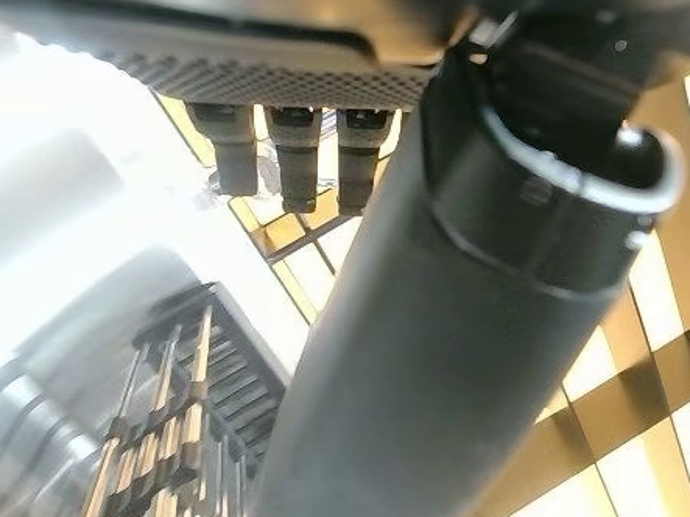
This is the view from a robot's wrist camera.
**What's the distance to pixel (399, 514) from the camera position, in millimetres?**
86 mm

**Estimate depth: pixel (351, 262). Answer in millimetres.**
72 mm

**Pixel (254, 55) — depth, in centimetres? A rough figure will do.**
7 cm

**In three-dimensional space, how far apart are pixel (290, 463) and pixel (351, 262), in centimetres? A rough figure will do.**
5 cm

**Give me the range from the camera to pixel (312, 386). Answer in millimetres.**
84 mm

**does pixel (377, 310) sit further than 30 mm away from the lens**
yep

